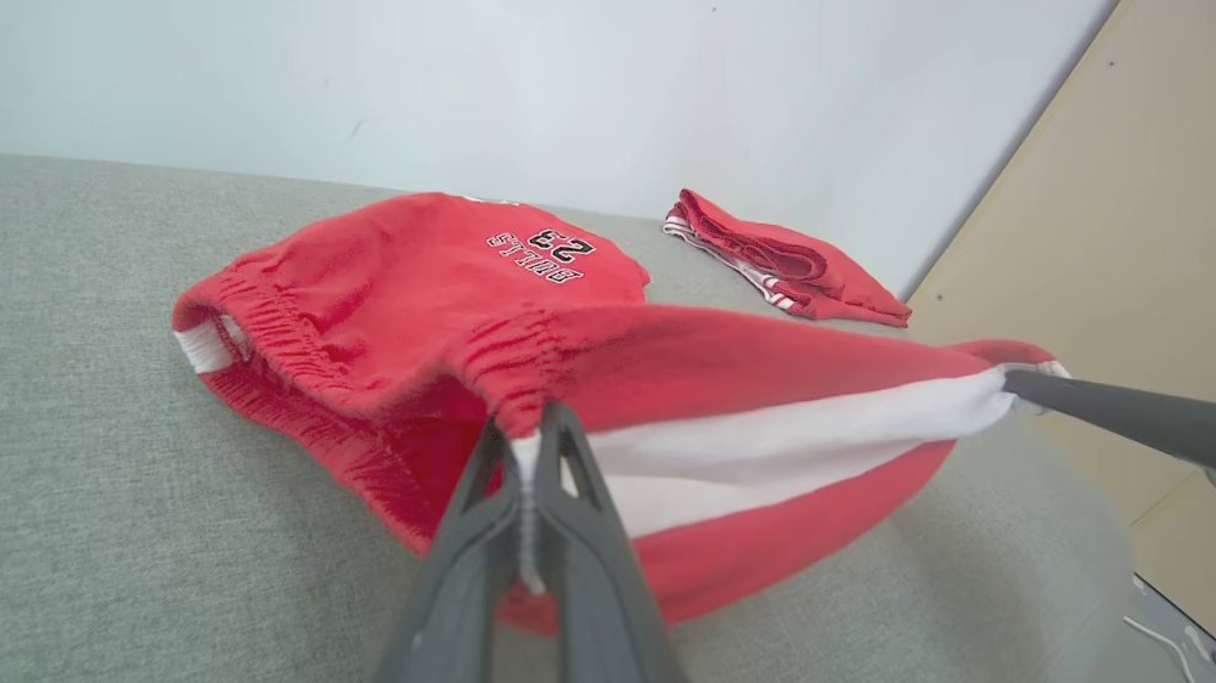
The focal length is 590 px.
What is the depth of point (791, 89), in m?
0.79
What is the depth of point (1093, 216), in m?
1.00
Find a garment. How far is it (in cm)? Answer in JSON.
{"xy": [440, 312], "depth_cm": 27.7}
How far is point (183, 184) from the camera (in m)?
0.34
